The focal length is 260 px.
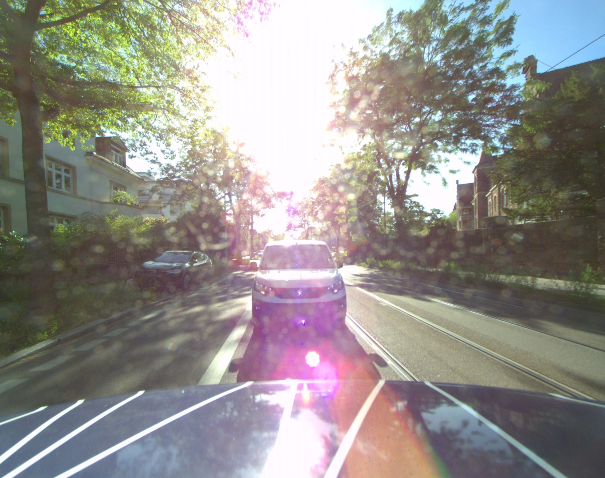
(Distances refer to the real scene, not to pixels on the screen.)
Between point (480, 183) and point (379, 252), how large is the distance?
143 ft

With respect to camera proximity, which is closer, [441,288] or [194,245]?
[441,288]

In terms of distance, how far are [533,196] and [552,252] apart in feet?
33.1

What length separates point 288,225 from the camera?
239ft

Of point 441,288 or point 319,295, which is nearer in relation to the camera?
point 319,295

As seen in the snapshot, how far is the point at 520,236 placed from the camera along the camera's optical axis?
37.9 feet

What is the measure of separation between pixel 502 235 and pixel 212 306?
13.3 metres

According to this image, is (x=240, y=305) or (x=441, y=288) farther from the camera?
(x=441, y=288)

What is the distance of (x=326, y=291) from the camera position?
4.36 metres

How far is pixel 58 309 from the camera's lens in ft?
18.4

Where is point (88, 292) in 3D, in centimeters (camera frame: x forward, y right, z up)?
(752, -650, -162)

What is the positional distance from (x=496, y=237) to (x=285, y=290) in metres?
12.9

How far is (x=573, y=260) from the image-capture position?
9455 mm

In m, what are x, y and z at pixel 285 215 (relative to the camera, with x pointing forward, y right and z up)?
(73.40, -5.08, 6.54)

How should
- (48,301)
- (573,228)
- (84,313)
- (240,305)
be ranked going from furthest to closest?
(573,228) > (240,305) > (84,313) > (48,301)

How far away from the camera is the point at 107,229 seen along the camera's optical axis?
16850 millimetres

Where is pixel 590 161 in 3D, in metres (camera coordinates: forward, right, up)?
(13.70, 14.59, 3.89)

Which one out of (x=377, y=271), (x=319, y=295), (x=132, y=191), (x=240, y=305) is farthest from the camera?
(x=132, y=191)

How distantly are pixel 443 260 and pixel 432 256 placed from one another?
108 centimetres

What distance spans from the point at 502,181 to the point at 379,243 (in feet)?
44.5

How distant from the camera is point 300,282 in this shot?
4.63m

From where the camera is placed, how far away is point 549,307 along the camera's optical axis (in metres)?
6.69

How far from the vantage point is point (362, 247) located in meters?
34.6
